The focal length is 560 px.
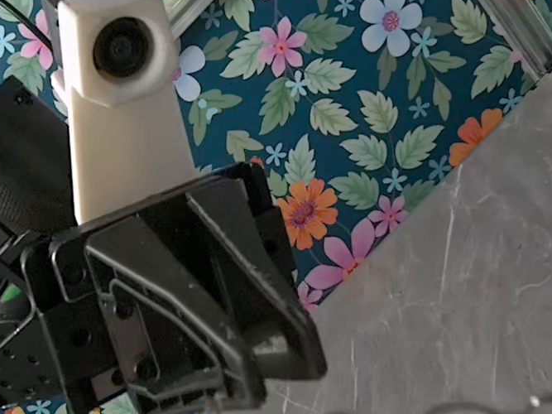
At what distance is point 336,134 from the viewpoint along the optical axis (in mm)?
796

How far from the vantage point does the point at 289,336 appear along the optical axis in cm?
15.8

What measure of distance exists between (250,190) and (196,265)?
44 millimetres

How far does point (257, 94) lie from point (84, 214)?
0.565 m

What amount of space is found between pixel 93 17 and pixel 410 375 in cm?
51.9

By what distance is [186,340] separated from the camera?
0.600 feet

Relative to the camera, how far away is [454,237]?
0.687 m

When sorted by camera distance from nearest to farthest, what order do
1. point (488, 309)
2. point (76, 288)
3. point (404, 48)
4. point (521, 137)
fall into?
point (76, 288) → point (488, 309) → point (521, 137) → point (404, 48)

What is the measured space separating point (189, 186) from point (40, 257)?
0.060 metres

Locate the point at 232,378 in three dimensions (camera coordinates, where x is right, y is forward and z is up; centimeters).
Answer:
(-1.4, 16.5, -4.6)

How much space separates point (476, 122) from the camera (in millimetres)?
845

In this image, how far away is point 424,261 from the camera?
2.290 ft

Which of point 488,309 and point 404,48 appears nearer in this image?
point 488,309

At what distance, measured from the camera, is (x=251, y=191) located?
0.775ft

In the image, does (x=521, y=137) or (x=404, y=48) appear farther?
(x=404, y=48)

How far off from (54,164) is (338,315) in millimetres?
530

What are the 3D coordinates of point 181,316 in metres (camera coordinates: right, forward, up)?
(-0.029, 0.170, -0.031)

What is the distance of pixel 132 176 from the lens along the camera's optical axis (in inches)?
8.19

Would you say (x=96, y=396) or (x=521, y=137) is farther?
(x=521, y=137)

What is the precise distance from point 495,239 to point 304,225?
0.873 ft

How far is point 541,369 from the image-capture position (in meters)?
0.514

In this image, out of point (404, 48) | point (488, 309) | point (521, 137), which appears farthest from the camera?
point (404, 48)

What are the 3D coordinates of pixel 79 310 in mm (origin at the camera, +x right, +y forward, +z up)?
(-71, 196, -34)
